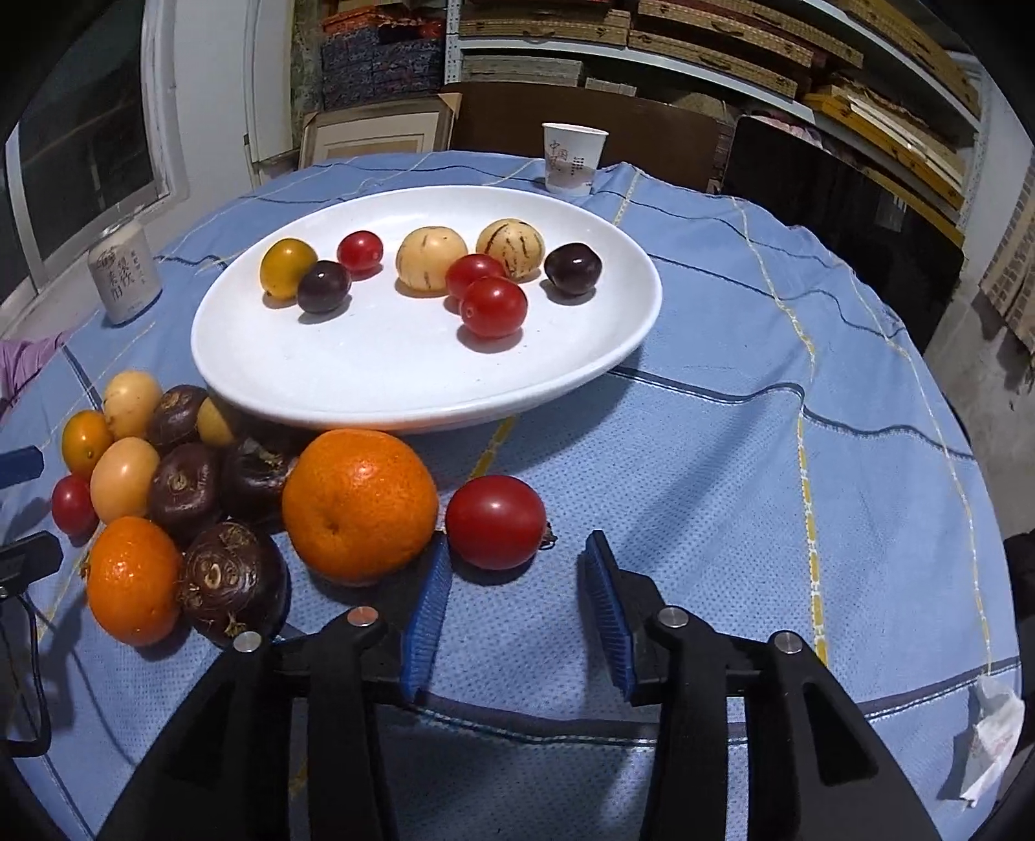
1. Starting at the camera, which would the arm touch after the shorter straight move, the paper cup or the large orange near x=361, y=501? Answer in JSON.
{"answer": "the large orange"}
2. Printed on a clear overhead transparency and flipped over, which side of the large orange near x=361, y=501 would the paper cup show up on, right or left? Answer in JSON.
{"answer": "left"}
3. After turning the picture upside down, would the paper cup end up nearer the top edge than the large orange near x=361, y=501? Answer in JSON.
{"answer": "no"}
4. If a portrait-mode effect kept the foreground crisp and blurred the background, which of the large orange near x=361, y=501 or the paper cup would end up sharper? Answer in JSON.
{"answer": "the large orange"}
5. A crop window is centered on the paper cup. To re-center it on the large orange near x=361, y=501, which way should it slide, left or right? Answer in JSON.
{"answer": "left"}
